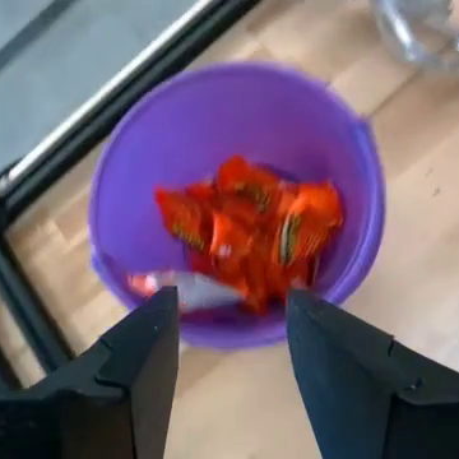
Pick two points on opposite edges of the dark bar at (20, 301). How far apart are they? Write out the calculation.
Physical span ≈ 2.3 cm
Edge pixels: (9, 309), (35, 293)
Span in the image = √((35 - 9)² + (309 - 293)²) = 31 px
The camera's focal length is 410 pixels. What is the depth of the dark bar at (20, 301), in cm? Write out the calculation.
Distance from the camera = focal length × physical span / span in the image = 410 × 2.3 / 31 = 30.4 cm
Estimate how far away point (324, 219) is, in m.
0.240
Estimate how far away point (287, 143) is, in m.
0.270
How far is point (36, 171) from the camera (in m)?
0.356
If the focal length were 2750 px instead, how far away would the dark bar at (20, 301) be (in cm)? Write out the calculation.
Distance from the camera = focal length × physical span / span in the image = 2750 × 2.3 / 31 = 204.0 cm
